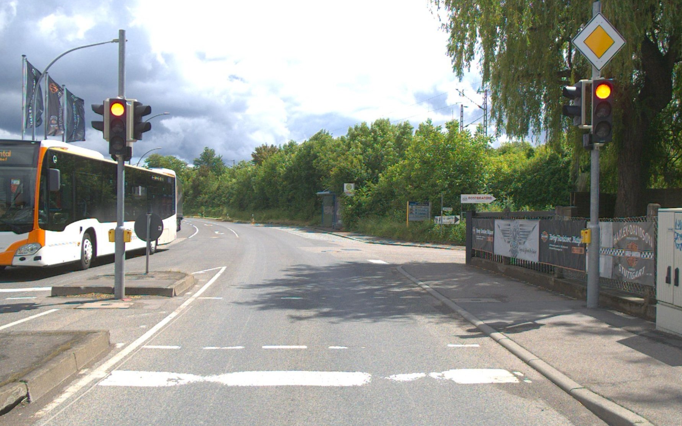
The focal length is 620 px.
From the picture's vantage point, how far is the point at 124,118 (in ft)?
32.8

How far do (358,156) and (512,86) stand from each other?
29539 millimetres

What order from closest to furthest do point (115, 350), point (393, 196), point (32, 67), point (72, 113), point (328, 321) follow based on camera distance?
point (115, 350) < point (328, 321) < point (32, 67) < point (72, 113) < point (393, 196)

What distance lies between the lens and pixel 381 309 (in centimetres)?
961

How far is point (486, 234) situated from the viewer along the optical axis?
1584 centimetres

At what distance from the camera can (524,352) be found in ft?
21.3

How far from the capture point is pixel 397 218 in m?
38.9

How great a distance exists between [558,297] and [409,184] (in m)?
28.8

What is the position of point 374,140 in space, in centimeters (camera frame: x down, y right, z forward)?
(-552, 267, 4941)

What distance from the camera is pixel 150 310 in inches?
365

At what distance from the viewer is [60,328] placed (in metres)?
7.88

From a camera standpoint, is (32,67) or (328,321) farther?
(32,67)

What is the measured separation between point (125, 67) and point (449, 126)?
28422 mm

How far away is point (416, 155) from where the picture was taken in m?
36.3

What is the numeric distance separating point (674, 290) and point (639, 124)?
13.8 metres

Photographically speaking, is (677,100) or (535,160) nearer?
(677,100)

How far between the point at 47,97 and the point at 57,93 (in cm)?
83

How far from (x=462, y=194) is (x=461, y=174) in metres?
3.42

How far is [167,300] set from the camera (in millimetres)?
10249

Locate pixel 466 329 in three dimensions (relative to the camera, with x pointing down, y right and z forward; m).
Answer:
(1.43, 1.63, 7.99)

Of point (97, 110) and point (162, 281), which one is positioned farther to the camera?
point (162, 281)

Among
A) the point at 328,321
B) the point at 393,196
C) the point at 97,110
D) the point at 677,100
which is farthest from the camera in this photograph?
the point at 393,196

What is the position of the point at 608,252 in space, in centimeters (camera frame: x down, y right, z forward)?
(57, 405, 931)
